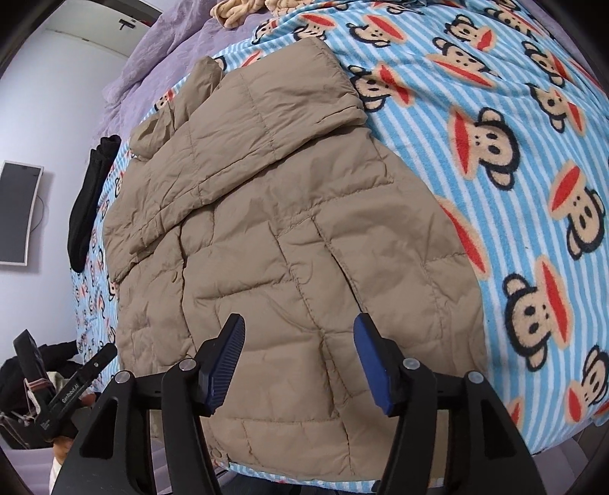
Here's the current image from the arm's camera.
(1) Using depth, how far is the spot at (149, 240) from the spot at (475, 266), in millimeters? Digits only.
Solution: 390
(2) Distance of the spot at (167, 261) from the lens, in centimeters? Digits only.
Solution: 27.4
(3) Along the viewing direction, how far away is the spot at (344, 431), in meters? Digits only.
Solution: 0.154
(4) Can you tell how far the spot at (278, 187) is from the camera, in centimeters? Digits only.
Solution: 20.1
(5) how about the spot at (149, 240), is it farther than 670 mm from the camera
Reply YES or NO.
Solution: NO
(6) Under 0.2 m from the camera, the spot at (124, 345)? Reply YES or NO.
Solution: NO
